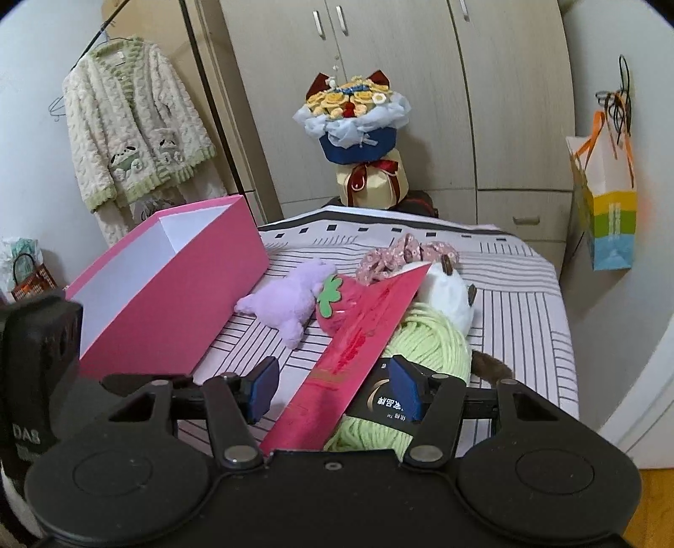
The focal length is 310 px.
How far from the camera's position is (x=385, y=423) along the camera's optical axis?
0.523 ft

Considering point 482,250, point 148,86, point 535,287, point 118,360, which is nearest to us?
point 118,360

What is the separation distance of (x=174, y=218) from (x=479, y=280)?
1.484 feet

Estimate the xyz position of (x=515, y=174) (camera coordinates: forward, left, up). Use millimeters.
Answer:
(820, -576, 377)

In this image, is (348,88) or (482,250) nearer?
(482,250)

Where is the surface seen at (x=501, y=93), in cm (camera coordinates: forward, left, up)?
(67.6, -49.0, 58.1)

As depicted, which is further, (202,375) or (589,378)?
(589,378)

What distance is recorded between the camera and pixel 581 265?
790 millimetres

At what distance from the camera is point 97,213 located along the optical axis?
86.6cm

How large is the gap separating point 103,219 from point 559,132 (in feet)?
5.064

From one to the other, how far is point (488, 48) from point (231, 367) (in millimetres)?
987

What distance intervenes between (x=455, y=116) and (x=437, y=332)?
85.3 centimetres

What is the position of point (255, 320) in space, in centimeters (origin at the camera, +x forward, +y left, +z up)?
(36.7, 9.1, -3.1)

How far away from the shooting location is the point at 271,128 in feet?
3.155

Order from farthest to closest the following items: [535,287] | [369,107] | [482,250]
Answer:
[369,107] → [482,250] → [535,287]

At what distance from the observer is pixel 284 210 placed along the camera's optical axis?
1162 mm

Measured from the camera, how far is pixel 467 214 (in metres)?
0.965

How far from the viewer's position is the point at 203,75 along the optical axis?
0.677 metres

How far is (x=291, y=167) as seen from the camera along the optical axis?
1.041 meters

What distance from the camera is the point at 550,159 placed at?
0.740 meters

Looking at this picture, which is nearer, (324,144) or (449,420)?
(449,420)

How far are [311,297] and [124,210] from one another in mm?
1034

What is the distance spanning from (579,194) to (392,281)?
1.952 feet
